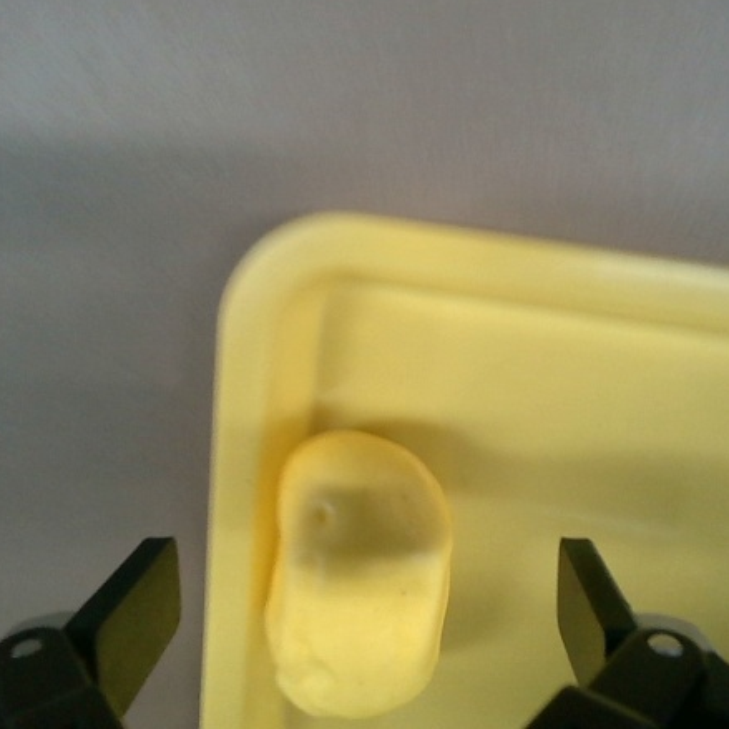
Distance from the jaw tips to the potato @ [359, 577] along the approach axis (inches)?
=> Roughly 1.2 inches.
